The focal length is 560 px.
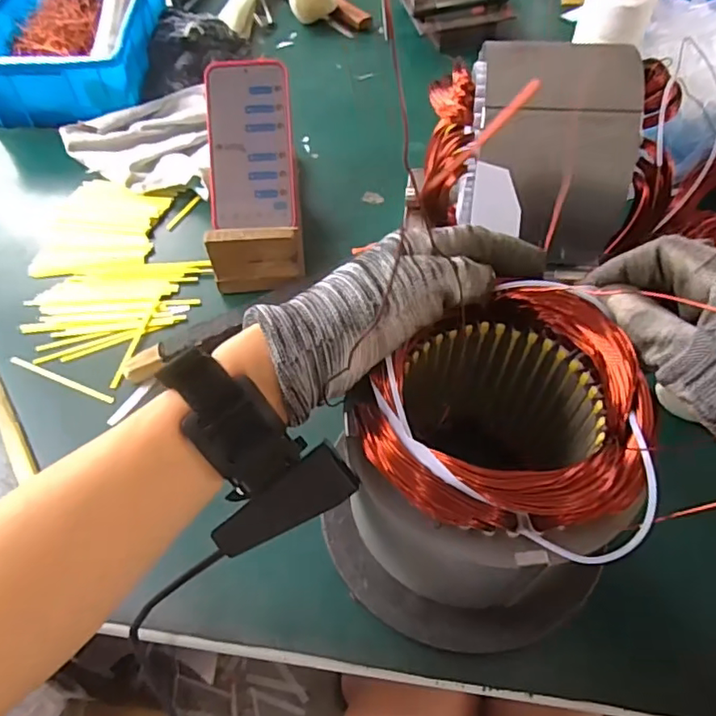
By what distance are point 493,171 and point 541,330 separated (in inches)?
3.80

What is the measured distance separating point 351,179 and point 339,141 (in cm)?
7.3

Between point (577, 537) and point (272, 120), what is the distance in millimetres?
463

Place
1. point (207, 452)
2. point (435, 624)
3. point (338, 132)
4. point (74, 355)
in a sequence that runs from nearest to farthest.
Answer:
point (207, 452) < point (435, 624) < point (74, 355) < point (338, 132)

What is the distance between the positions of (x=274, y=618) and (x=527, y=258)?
11.02 inches

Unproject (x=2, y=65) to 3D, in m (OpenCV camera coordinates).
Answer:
(-0.399, -0.327, 0.630)

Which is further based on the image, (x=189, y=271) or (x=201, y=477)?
(x=189, y=271)

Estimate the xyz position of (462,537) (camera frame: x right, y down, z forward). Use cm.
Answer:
(4.9, 8.4, 26.3)

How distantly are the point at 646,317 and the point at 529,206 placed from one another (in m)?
0.151

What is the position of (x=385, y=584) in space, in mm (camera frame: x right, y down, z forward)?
(18, 151, 369)

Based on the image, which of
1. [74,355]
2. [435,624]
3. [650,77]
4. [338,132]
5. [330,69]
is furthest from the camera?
[330,69]

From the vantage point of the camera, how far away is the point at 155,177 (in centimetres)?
60.5

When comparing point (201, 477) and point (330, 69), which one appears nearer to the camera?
point (201, 477)

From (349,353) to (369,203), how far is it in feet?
1.262

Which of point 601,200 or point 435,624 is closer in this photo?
point 435,624

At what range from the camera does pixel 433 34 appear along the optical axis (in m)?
0.765

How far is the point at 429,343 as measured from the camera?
31.9 centimetres

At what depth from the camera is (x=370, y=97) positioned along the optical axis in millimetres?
712

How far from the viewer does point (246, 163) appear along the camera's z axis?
1.804ft

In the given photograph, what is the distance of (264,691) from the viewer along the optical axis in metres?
0.969

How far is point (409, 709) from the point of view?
49.6 centimetres

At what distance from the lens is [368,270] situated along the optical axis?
0.259m

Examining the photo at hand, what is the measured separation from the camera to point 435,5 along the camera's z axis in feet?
2.475
